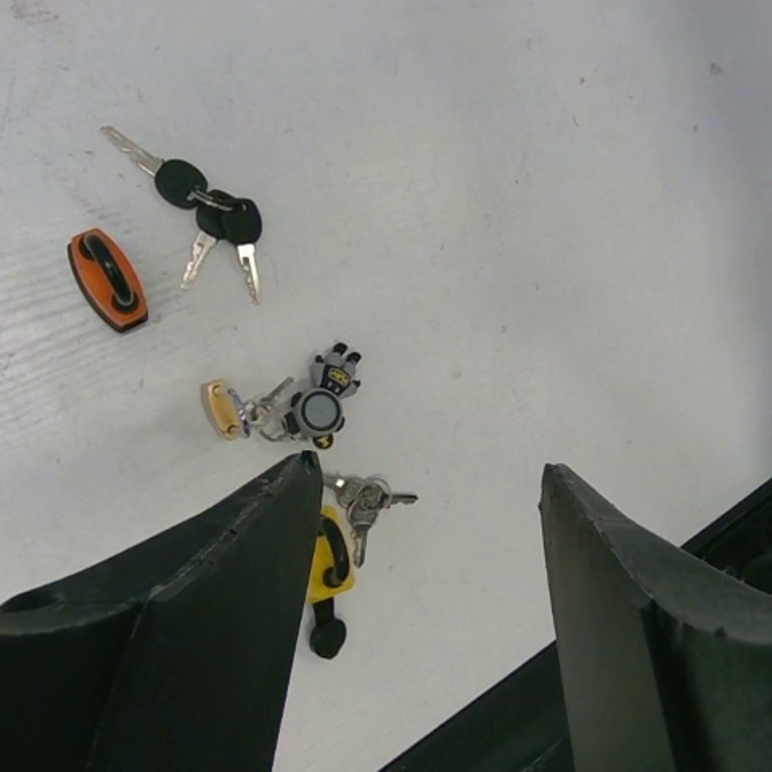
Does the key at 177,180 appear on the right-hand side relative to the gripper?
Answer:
No.
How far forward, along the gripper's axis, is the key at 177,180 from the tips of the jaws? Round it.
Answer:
22 centimeters along the approach axis.
